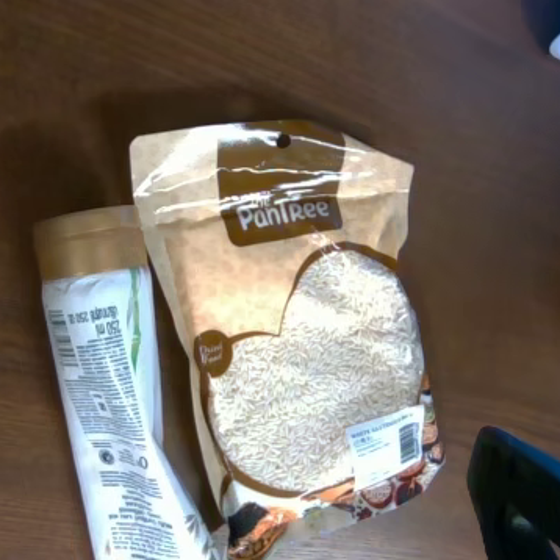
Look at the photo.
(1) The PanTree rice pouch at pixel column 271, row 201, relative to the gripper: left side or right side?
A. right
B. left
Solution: A
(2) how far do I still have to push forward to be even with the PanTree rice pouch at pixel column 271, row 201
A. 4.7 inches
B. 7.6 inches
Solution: B
